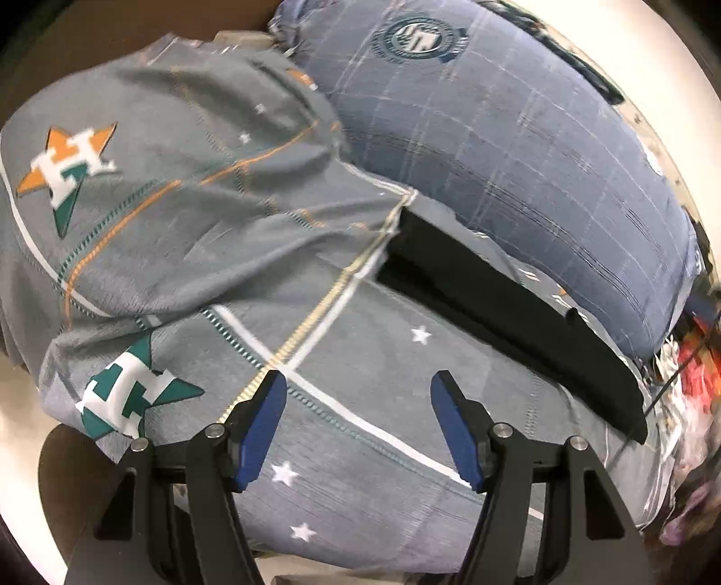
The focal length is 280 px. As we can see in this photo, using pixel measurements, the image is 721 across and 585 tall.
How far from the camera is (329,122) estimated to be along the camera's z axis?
381mm

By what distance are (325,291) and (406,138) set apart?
0.343 meters

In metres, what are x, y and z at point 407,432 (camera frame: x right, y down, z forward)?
(0.036, 0.095, 0.185)

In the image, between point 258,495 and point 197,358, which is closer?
point 258,495

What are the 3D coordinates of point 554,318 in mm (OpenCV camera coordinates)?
(276, 23, 321)

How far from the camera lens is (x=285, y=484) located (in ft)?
0.476

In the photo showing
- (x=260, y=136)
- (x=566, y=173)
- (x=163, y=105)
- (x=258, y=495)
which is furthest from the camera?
(x=566, y=173)

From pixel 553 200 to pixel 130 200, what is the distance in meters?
0.608

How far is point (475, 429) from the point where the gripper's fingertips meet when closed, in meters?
0.067

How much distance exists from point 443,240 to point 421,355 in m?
0.162

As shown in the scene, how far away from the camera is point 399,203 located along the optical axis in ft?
1.188

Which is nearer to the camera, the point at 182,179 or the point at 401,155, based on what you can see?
the point at 182,179

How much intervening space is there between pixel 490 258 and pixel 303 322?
314mm

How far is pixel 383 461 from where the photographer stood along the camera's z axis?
0.556 feet

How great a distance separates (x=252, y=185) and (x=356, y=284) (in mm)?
149

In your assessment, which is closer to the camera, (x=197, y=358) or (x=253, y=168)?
(x=197, y=358)

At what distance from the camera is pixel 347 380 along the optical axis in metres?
0.195

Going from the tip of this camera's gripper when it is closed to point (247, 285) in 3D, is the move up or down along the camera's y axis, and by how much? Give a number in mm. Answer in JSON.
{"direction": "up", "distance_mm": 47}

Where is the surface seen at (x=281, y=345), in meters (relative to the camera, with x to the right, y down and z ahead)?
(-0.055, 0.031, 0.193)

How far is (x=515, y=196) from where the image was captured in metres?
0.421

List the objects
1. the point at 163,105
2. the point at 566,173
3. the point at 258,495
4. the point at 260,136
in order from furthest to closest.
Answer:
the point at 566,173
the point at 260,136
the point at 163,105
the point at 258,495

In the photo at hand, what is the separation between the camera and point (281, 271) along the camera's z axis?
0.723 ft

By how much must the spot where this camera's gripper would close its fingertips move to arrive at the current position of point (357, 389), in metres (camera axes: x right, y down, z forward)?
(-0.001, 0.028, 0.062)

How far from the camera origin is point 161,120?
158mm

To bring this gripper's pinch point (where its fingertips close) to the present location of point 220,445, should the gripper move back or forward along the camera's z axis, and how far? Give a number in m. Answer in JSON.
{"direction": "back", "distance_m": 0.064}

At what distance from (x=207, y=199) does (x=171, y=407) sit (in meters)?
0.167

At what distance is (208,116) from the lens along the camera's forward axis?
205mm
